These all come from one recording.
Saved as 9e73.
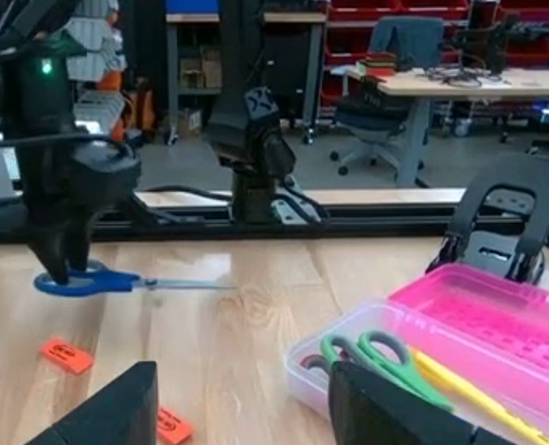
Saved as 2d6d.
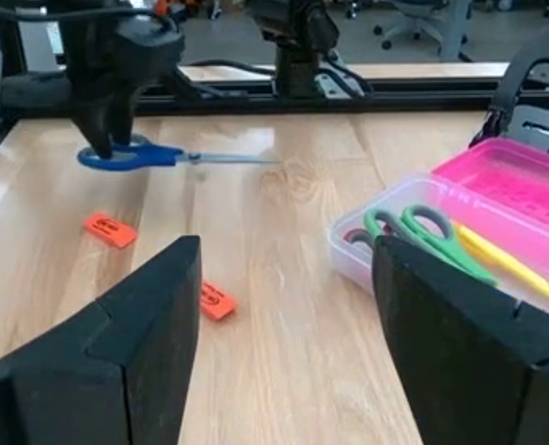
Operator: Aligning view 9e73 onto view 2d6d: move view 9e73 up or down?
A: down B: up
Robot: B: up
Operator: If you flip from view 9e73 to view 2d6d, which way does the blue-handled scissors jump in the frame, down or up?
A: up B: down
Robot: A: up
